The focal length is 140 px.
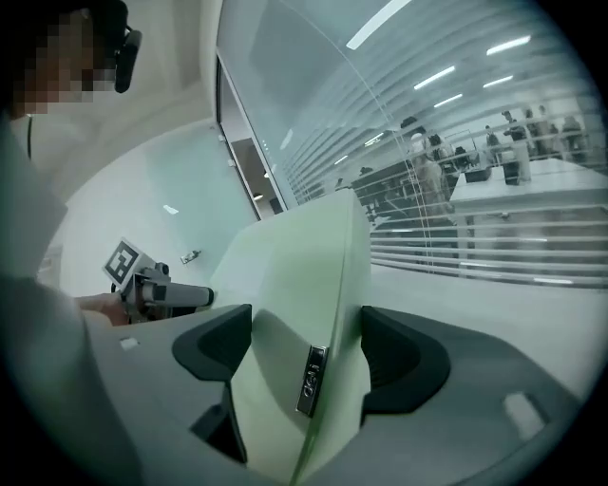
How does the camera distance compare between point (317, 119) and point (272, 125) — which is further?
point (272, 125)

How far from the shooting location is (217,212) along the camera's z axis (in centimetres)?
126.9

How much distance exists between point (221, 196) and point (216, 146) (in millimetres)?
585

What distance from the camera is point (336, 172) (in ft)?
1.168

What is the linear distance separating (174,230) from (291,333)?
1603 mm

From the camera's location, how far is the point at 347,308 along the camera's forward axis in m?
0.070

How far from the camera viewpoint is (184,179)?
112.2cm

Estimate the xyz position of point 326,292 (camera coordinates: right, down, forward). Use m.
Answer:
(0.012, 0.031, 0.077)

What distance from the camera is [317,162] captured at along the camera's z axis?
393 mm

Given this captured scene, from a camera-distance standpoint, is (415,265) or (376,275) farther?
(376,275)

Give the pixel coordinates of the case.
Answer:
(294, 294)

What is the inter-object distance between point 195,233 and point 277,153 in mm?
1180

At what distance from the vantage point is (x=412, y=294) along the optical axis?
0.713 ft

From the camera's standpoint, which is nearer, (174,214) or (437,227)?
(437,227)

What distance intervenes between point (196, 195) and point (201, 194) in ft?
0.189

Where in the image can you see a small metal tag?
(311, 380)

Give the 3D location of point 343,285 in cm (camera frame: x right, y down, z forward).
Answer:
(2.1, 2.6, 7.5)

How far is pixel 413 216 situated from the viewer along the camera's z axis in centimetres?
24.3

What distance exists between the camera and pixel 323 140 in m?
0.332
